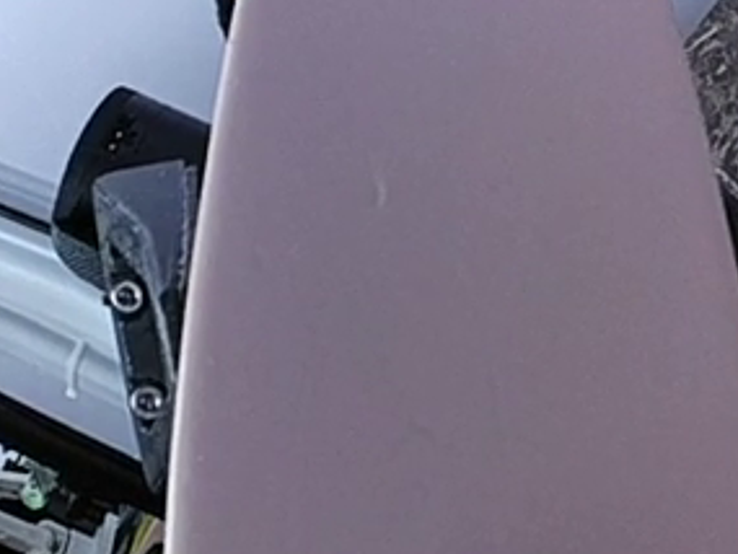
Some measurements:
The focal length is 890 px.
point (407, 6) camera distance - 12.8 cm.
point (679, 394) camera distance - 9.7 cm.
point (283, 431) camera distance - 9.7 cm.
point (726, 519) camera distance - 9.0 cm.
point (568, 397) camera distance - 9.8 cm.
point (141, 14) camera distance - 59.4 cm.
